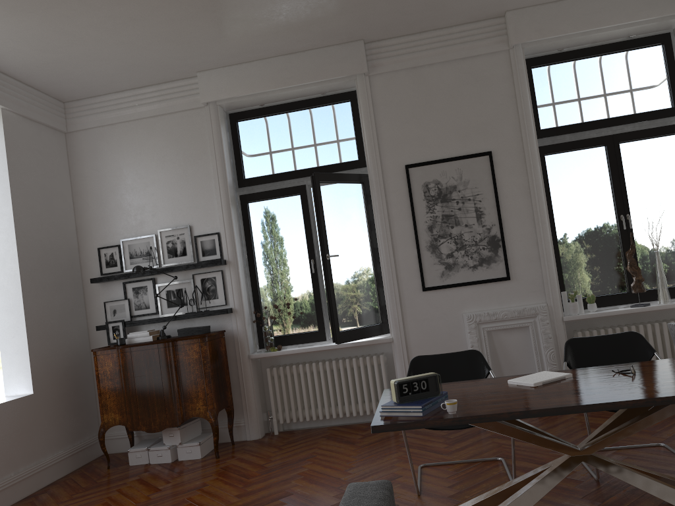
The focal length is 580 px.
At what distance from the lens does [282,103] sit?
259 inches

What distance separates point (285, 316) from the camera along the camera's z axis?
257 inches

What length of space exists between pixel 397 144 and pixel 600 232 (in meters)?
2.28

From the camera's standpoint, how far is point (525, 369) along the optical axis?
5861 mm

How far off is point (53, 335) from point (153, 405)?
130 cm

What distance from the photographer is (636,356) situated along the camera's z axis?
4.30 m

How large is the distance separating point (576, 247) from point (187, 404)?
168 inches

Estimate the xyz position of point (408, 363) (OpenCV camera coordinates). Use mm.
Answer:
(731, 1008, 6033)

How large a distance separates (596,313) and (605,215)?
1.07m

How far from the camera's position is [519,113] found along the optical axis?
590 centimetres

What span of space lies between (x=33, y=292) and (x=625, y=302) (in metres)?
5.94

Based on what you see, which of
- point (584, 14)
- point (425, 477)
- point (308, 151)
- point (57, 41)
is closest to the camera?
point (425, 477)

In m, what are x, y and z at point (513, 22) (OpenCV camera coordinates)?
(1.74, -2.42, 5.80)

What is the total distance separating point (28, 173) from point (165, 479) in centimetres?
334

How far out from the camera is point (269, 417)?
6.46m

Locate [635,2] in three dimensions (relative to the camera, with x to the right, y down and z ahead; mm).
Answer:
(2875, -2534, 5632)

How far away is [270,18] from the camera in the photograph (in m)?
5.30

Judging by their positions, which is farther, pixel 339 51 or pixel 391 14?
pixel 339 51

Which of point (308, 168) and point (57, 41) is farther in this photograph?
point (308, 168)

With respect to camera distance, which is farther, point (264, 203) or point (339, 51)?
point (264, 203)

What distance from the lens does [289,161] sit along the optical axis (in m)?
6.56

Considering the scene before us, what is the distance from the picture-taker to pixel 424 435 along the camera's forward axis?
216 inches

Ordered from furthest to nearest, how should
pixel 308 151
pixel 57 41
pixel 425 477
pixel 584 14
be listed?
pixel 308 151
pixel 584 14
pixel 57 41
pixel 425 477
